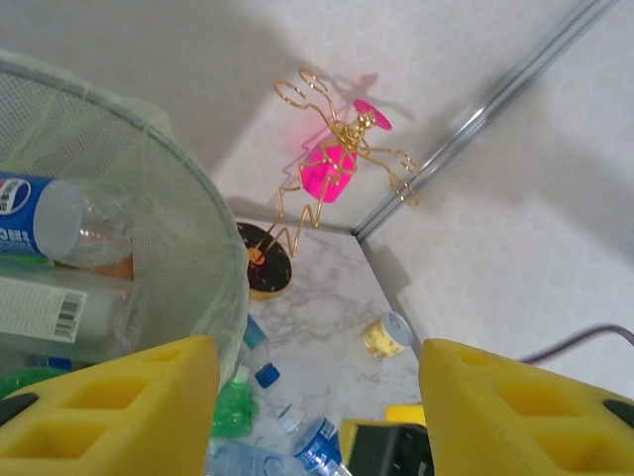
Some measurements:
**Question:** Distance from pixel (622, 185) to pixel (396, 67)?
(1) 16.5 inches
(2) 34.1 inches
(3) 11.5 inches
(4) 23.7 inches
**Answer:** (1)

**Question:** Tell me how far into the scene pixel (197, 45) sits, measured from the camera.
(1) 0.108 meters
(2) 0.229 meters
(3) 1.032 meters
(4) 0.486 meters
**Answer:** (4)

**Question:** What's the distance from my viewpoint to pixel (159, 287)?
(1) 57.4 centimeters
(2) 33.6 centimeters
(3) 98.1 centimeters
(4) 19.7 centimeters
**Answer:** (2)

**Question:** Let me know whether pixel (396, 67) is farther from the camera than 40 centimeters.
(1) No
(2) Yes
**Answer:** (2)

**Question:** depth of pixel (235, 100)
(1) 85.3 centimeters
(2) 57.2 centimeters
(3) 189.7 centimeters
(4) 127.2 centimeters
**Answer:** (2)

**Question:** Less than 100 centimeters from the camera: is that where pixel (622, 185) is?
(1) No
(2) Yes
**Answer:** (2)

